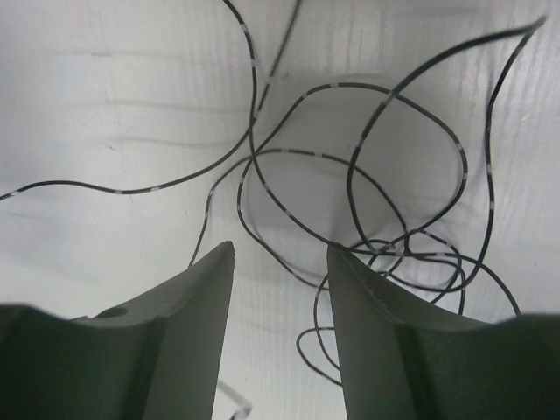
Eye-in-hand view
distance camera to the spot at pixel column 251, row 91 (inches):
5.4
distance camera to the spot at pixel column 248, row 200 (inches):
6.4
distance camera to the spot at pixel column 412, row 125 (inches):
4.9
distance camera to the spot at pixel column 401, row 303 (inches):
3.2
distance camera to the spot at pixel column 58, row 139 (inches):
7.1
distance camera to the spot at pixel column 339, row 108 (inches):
5.1
